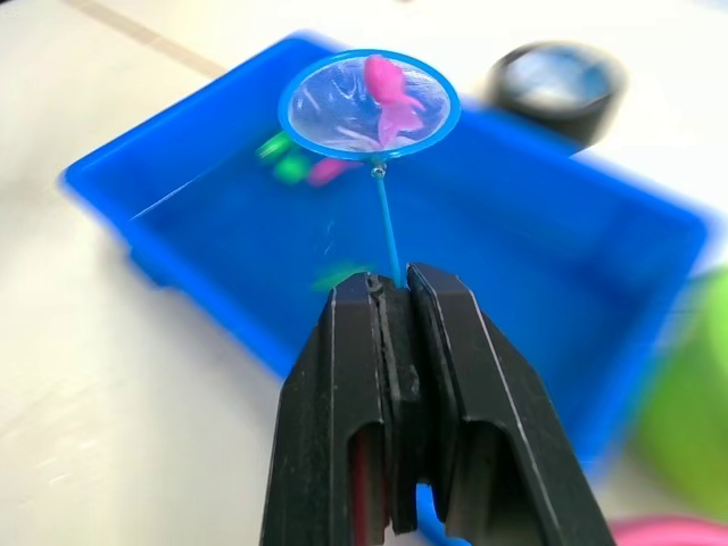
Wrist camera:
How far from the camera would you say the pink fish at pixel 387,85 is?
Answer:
0.187 m
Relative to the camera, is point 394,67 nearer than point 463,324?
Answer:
no
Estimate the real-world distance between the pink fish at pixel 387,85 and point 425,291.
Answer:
0.139 m
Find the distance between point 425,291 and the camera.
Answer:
0.074 m
